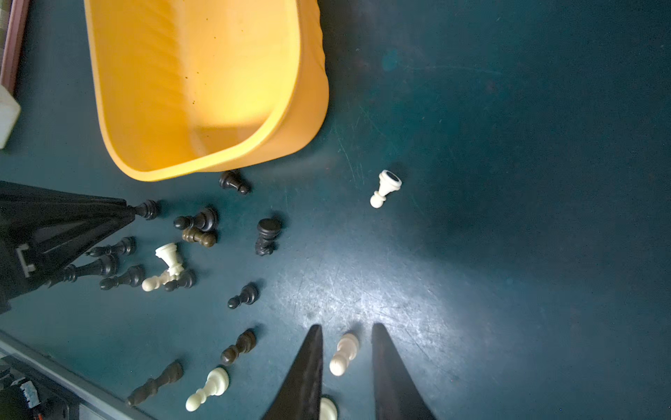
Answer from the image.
Prompt: Horizontally in the camera view, the space between the black pawn at 248,296 and the white pawn at 390,182 lies on which side of the white pawn at 390,182, right or left?
Response: left

Prompt: In a pixel editor, which arrow, right or left, would you hold to drag a marker placed on the white pawn at 390,182 over to the black pawn at 248,296?
Response: left

